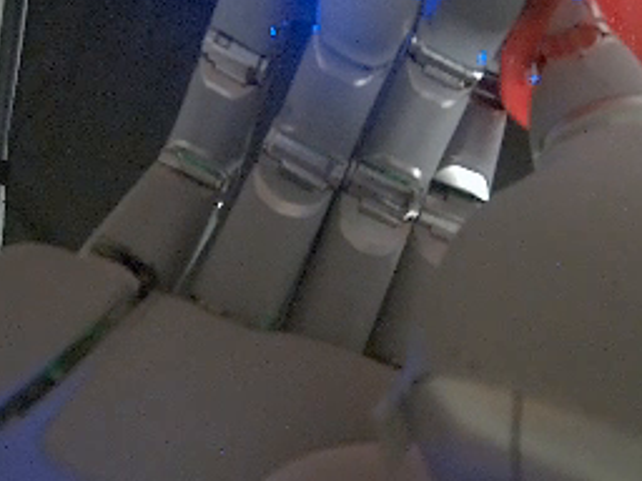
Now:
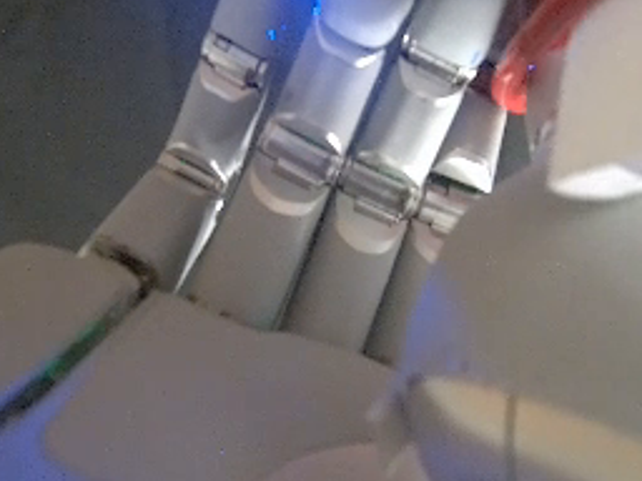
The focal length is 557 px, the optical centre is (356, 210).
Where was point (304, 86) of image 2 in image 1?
moved
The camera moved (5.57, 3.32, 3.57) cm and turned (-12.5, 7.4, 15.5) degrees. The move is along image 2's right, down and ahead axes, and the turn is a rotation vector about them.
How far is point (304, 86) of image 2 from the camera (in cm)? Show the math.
Same point in image 1: it moved, so can't triangulate
Depth ≈ 10.2 cm
